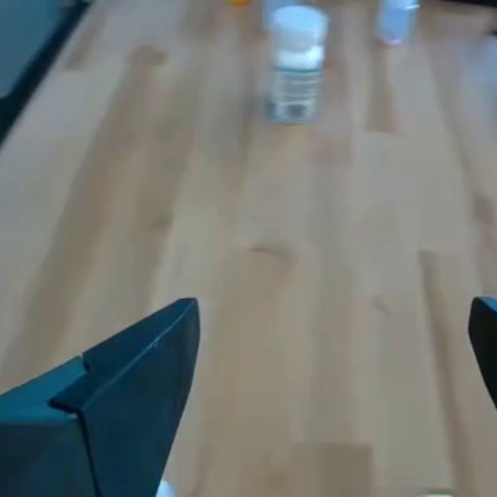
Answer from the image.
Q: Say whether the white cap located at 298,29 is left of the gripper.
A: Yes
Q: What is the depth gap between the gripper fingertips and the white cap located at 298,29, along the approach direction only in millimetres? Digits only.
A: 278
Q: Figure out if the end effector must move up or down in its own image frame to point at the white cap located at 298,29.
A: up
